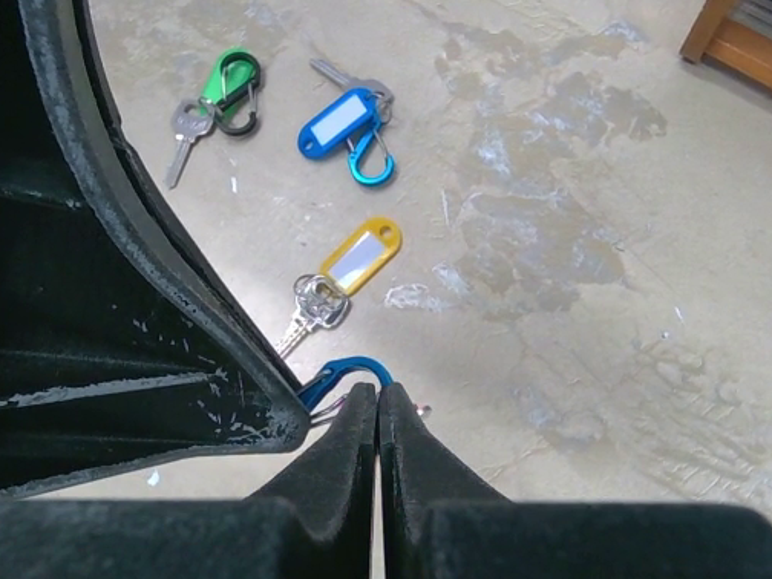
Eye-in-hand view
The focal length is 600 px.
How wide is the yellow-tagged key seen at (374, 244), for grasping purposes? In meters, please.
Best guess: 0.022 meters.
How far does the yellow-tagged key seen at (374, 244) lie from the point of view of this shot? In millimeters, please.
Roughly 304 millimeters from the viewpoint.
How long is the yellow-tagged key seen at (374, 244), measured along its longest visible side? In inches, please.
around 1.7 inches
